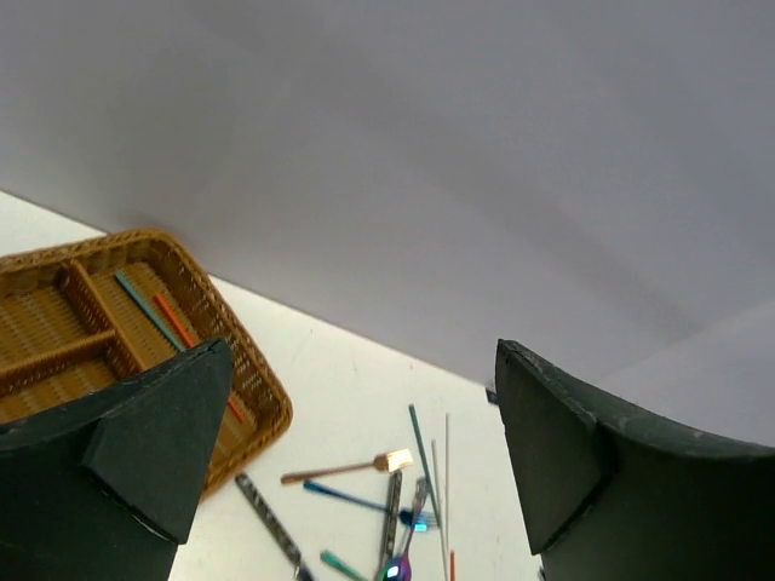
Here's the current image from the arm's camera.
In this picture, the wicker tray at (44, 363) is left of the gripper or right? left
Approach-axis distance from fingertips to the wicker tray at (44, 363), please. Give it in centimetres. 13.7
